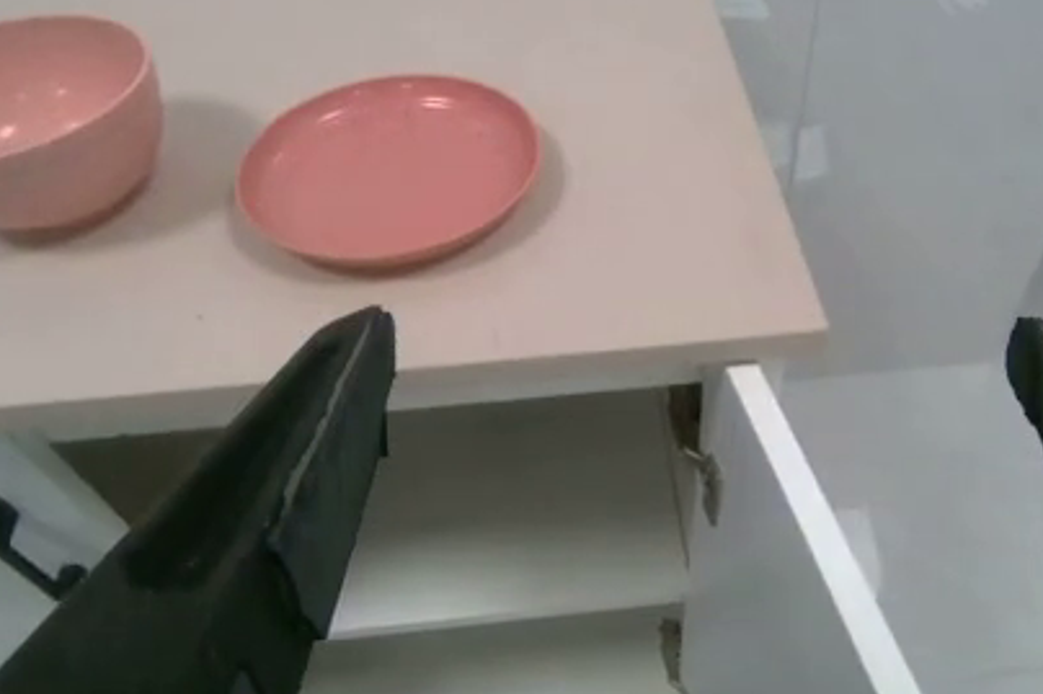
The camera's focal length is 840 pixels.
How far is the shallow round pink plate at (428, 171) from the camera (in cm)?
47.4
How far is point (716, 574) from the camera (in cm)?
58.0
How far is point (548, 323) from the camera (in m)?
0.420
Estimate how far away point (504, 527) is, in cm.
75.4
